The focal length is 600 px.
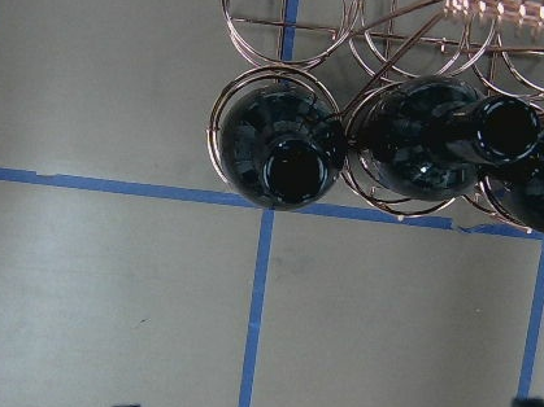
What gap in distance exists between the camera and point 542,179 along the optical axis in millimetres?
330

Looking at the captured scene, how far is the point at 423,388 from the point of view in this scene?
0.515 metres

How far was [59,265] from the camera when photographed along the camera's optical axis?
49.8cm

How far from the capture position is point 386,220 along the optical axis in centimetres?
49.7

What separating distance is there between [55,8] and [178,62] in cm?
10.5

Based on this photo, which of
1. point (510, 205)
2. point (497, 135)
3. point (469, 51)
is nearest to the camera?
point (497, 135)

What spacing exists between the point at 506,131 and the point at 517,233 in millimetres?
290

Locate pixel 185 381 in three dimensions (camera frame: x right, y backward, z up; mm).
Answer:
(-73, -511, -151)

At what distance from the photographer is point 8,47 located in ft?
1.562

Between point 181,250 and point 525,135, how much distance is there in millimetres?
322

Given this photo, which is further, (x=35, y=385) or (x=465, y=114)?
(x=35, y=385)

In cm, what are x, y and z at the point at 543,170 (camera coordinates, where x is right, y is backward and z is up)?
(15.1, -33.0, 1.8)

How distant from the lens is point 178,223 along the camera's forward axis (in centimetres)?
49.5

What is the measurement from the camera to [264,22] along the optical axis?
47.5 centimetres

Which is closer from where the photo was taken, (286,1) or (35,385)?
(286,1)

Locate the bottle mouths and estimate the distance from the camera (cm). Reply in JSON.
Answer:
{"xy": [295, 170], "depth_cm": 23.7}

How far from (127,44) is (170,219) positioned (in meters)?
0.145

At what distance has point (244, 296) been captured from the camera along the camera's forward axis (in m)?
0.503
